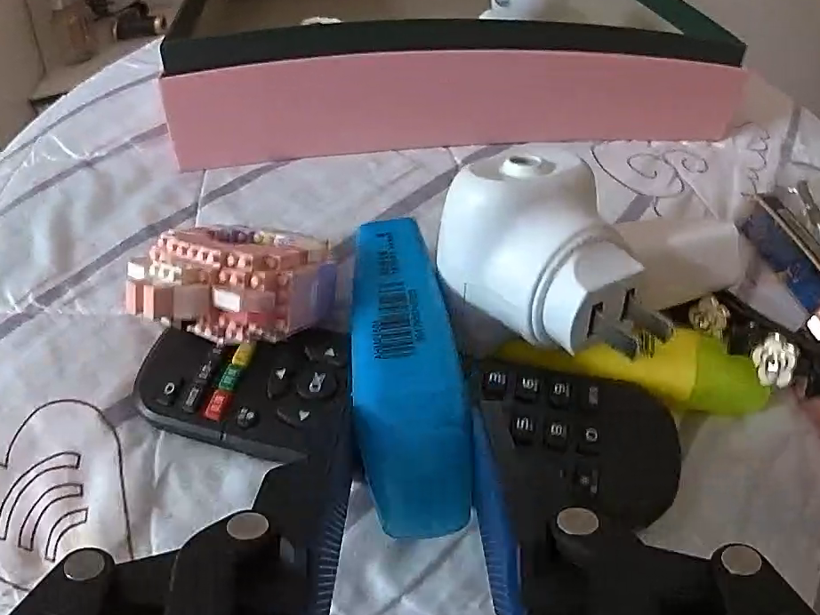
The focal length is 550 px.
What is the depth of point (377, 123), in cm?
22.3
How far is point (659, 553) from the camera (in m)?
0.072
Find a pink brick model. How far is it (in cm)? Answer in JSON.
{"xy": [232, 283], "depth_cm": 12.8}
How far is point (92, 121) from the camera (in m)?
0.246
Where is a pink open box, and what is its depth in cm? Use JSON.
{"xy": [454, 114], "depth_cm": 22.6}
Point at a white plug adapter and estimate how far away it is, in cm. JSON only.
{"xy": [543, 247], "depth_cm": 12.9}
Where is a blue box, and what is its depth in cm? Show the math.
Location: (410, 380)
Endpoints: (350, 385), (464, 373)
Span in the image = sqrt((464 - 350)**2 + (385 - 373)**2) = 115 px
Real span ~ 2.6 cm
Depth = focal length * real span / span in the image = 550 * 2.6 / 115 = 12.4 cm
